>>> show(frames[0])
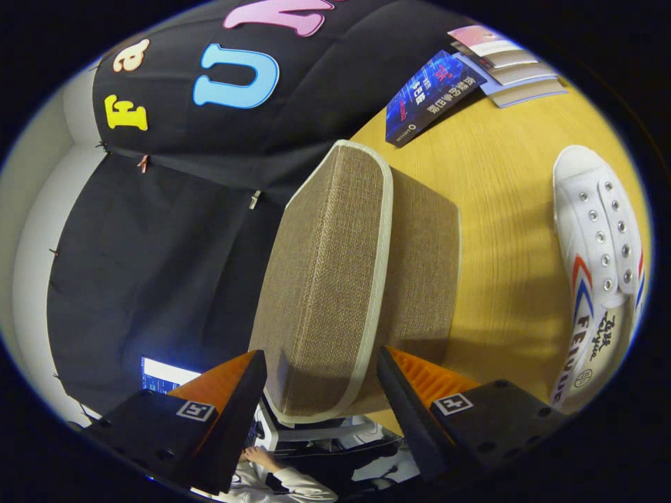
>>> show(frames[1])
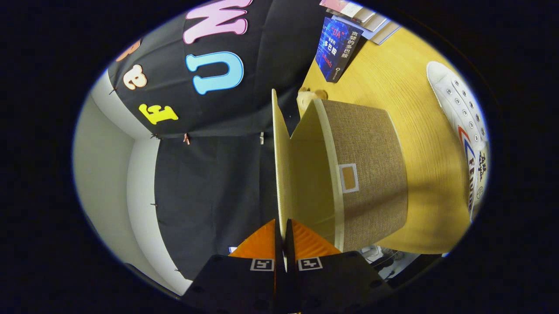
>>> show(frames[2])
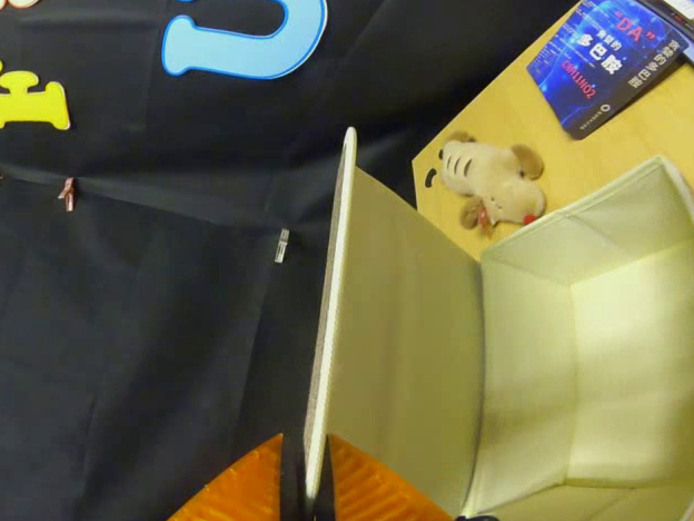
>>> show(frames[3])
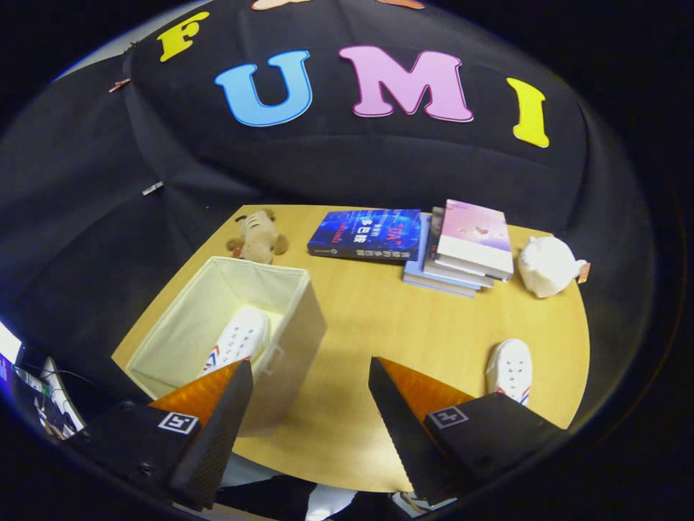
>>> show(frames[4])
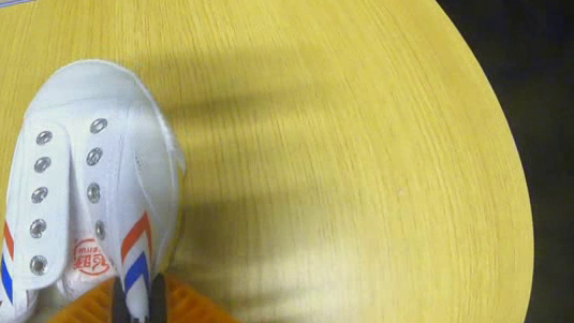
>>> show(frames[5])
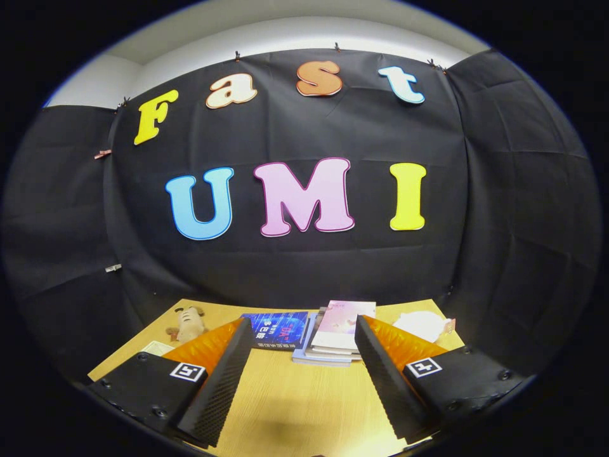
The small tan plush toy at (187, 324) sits 23.1 in from the camera.
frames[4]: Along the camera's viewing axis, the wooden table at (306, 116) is 8.6 in out.
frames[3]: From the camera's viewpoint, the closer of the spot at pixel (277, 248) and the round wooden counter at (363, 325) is the round wooden counter at (363, 325).
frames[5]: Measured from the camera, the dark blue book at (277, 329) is 22.7 in away.
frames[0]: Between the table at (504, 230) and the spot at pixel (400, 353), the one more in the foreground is the spot at pixel (400, 353).
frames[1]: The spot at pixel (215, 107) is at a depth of 35.0 in.
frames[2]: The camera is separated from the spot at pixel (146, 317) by 34.1 in.
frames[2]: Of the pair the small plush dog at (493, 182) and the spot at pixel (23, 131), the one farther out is the spot at pixel (23, 131).
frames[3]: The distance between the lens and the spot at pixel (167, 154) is 29.2 in.
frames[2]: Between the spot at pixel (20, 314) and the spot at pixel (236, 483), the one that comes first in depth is the spot at pixel (236, 483).
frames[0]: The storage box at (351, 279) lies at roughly 6.2 in from the camera.
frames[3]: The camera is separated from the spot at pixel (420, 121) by 22.4 in.
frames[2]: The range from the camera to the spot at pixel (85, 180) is 37.9 in.
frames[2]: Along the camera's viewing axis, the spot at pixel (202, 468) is 28.5 in out.
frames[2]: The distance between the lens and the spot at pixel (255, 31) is 22.4 in.
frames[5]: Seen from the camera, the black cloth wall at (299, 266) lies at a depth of 32.9 in.
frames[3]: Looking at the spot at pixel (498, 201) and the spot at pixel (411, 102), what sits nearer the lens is the spot at pixel (411, 102).
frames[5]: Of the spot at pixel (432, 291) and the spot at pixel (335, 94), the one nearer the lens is the spot at pixel (335, 94).
